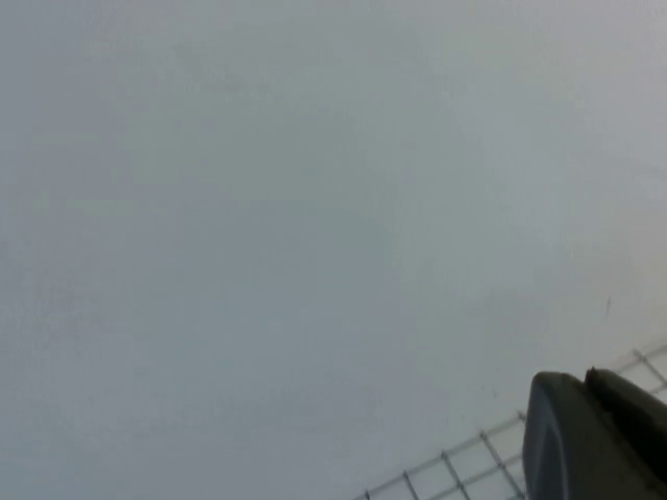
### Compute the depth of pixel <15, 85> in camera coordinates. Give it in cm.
36cm.

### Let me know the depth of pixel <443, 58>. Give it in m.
0.43m.

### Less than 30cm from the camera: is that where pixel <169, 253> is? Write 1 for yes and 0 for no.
0

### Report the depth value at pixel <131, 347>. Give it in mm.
472mm.

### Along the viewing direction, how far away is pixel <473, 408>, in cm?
63cm.

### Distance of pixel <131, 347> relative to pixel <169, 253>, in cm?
8cm.

